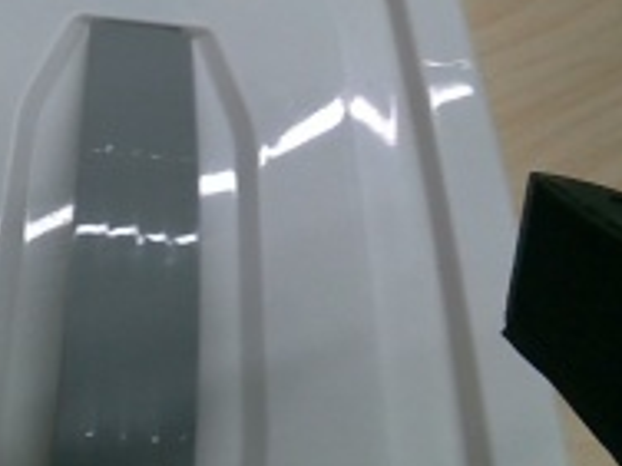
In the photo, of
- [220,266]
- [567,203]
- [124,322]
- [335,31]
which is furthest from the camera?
[335,31]

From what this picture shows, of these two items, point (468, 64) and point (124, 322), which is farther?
point (468, 64)

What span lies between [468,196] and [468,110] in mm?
25

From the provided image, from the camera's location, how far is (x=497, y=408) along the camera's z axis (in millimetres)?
161

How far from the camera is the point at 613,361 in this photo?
8.7cm

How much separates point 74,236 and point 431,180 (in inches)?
3.44

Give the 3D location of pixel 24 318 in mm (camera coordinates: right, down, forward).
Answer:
(-58, 18, 139)

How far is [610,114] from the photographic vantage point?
0.219 metres

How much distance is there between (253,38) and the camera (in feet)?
0.596

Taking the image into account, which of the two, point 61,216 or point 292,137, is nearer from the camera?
point 61,216

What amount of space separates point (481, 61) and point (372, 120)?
0.155 ft

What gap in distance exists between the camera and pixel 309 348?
15.6cm

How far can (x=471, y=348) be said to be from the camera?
164mm

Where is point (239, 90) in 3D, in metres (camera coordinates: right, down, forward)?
(-0.018, -0.035, 0.174)

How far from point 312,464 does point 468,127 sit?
0.091m

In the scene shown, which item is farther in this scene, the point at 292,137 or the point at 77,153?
the point at 292,137

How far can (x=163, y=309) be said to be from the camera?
0.142 metres

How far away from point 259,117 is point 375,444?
0.254 feet

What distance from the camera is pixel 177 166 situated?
0.507 feet

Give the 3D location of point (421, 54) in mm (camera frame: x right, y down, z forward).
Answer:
(28, -47, 192)

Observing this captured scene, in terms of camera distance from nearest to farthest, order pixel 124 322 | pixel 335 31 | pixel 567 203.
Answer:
pixel 567 203 < pixel 124 322 < pixel 335 31

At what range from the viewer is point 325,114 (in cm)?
18.0

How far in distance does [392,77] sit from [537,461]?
0.095 meters
